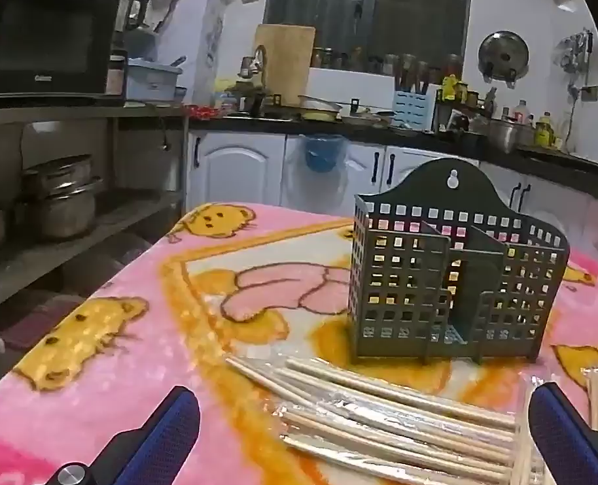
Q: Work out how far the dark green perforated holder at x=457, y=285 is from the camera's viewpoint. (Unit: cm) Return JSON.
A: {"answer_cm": 31.1}
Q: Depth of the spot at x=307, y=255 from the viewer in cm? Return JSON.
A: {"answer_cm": 54.7}
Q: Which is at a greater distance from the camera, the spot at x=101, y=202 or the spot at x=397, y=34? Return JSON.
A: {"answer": "spot at x=397, y=34"}
